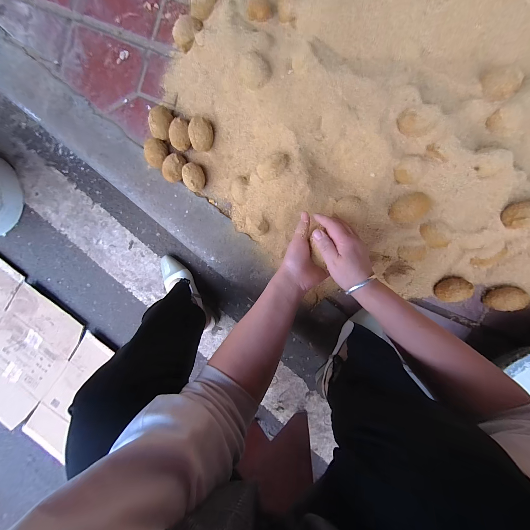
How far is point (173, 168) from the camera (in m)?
0.514
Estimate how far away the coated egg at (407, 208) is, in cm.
44.3
